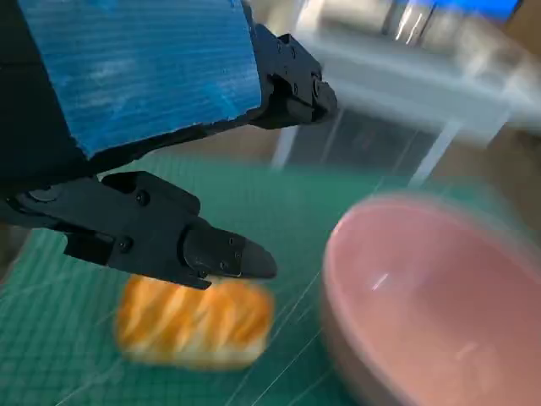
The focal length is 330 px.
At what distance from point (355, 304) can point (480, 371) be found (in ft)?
0.371

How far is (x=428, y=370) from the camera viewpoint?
279 mm

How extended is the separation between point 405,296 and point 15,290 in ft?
1.121

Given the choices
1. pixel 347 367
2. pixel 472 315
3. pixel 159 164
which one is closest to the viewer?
pixel 347 367

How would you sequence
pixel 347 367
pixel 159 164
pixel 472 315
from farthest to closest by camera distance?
pixel 159 164 → pixel 472 315 → pixel 347 367

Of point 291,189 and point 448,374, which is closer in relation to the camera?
point 448,374

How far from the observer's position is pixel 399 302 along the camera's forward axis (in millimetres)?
321

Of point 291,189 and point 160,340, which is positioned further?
point 291,189

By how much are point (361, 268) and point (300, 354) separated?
95 mm

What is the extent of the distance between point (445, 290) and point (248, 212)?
0.710 ft

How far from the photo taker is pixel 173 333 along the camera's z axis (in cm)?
23.2

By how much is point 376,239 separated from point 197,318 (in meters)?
0.171

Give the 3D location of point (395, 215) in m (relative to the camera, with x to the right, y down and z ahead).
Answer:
(0.113, 0.009, 0.299)

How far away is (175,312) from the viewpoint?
0.236 metres

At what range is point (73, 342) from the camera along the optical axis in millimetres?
241

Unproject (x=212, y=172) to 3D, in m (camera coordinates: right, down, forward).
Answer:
(-0.072, -0.042, 0.421)

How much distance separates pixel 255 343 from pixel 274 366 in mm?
26

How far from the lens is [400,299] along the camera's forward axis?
1.059 ft

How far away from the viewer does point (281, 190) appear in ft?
1.391

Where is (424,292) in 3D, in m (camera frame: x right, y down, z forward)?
(0.152, 0.085, 0.322)

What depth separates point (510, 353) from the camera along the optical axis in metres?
0.268

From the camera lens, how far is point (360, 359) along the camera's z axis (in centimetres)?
19.3

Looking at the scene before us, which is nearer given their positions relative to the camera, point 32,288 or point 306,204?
point 32,288
